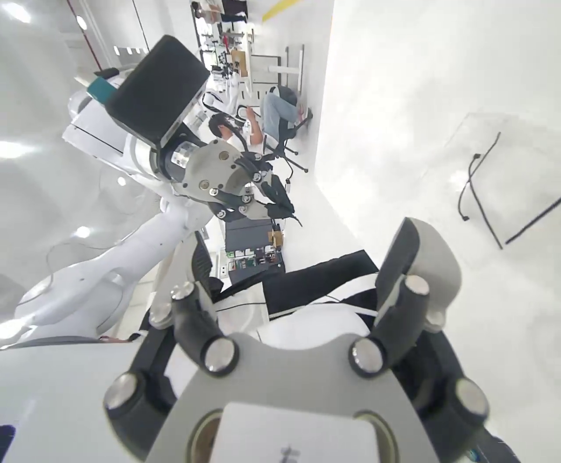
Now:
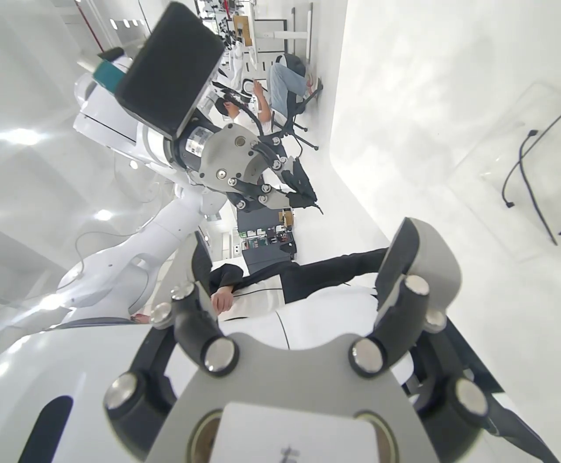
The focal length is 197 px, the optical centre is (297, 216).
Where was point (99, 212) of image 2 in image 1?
[77, 229]
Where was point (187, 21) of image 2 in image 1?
[177, 50]
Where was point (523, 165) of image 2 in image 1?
[472, 183]
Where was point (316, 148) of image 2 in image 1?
[306, 170]
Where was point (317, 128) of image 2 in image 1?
[307, 152]
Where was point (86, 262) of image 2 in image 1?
[56, 276]
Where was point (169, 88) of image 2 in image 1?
[156, 103]
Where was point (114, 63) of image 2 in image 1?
[108, 81]
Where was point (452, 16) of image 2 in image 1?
[410, 60]
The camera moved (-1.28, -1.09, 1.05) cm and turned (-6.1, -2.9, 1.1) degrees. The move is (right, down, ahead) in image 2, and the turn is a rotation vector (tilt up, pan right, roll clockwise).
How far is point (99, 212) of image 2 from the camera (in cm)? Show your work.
In image 1: (77, 229)
Lens distortion: small
With the camera's turn undone = (77, 229) rotated by (6.1, 2.9, -1.1) degrees = (99, 212)
Shift in x = 99 − 99 = 0 px, too small to triangulate
Estimated depth ≈ 457.9 cm
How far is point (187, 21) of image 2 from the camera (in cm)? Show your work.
In image 1: (177, 50)
Lens distortion: small
With the camera's turn undone = (177, 50) rotated by (6.1, 2.9, -1.1) degrees = (175, 19)
Shift in x = 175 − 187 = -12 px
Pixels from centre = 175 − 297 = -122 px
Depth = (focal length × move right − pixels from centre × move ahead) / shift = (197 × (-1.28) − (-122) × 1.05) / (-12) = (-252.16 − (-128.1)) / (-12) = -124.06 / (-12) = 10.3 cm
